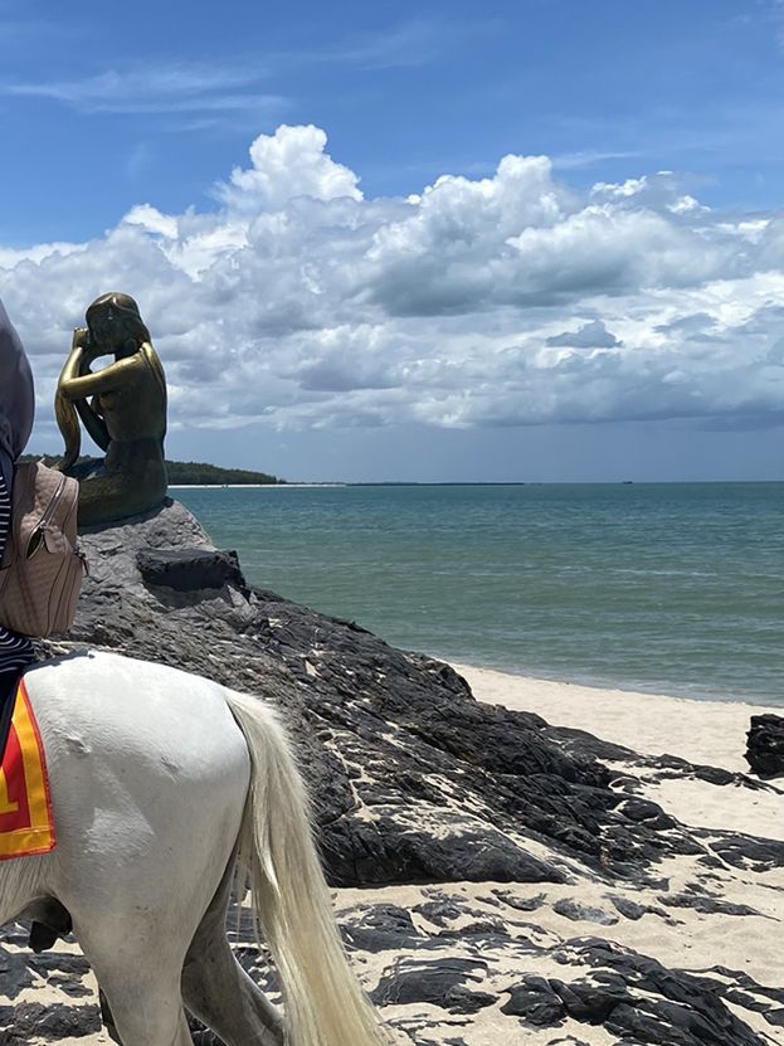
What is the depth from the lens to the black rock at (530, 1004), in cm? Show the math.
Edges: (501, 1010), (566, 1010)
Real span across the view ≈ 24.3 cm
Span in pixels = 566 - 501 = 65 px
Focal length ≈ 1180 px
Distance from the camera = focal length × real span / span in pixels = 1180 × 24.3 / 65 = 441.1 cm
